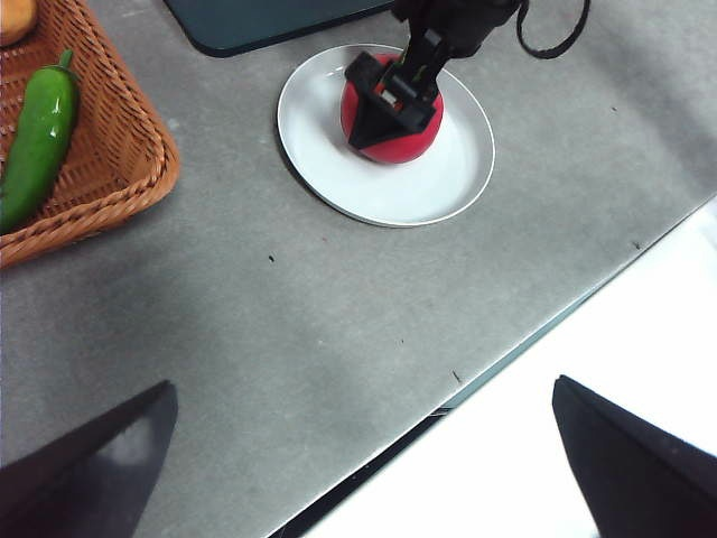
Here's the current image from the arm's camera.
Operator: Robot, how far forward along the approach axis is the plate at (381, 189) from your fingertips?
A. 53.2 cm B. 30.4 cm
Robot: B
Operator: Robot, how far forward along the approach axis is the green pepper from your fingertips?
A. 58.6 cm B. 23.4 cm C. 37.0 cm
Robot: B
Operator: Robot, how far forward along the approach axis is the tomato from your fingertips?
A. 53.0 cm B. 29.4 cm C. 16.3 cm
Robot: B
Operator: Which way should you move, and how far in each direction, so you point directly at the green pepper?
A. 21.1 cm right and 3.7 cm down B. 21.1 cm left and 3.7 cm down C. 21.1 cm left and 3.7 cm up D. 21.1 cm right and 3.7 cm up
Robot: C
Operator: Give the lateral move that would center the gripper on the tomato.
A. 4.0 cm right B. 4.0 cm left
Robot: A
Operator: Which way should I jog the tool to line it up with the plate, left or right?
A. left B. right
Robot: B
